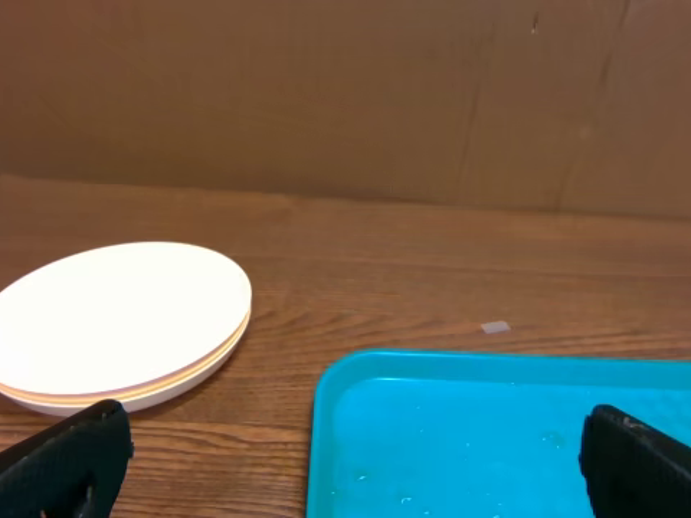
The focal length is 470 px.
What distance is the blue floor located at (471, 430) from the camera at, in centimeters? A rough figure will do. Format: JSON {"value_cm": 30}
From where this photo was taken, how far away is the surface at (297, 161), in centimeters? A rough figure will do. Format: JSON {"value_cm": 60}
Range to the surface at (516, 123), in centimeters? A rough figure will do. Format: JSON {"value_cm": 57}
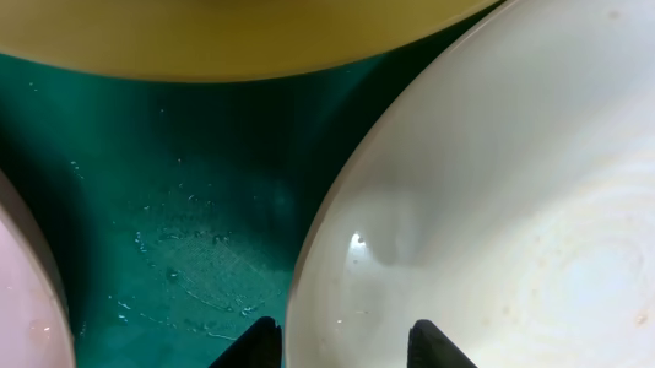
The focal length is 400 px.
What distance is the wet tray located at (172, 185) from the camera at, in centimeters? A rough figure will do. Format: JSON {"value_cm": 10}
From where this photo was taken, how far away is the surface at (122, 58), in centimeters? A rough figure will do. Format: JSON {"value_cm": 8}
Range to the lime-green plate located at (258, 25), in centimeters? A rough figure will do. Format: JSON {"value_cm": 8}
